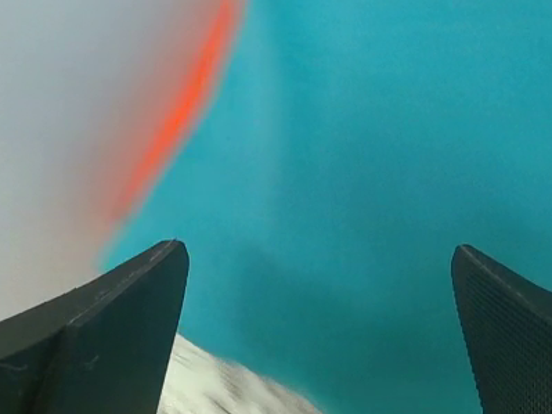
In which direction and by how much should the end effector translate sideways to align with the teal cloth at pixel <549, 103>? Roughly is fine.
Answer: The lateral offset of the teal cloth at pixel <549, 103> from the gripper fingertips is 8cm right.
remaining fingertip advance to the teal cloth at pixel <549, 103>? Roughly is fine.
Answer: The approach depth from the fingertips to the teal cloth at pixel <549, 103> is about 6cm.
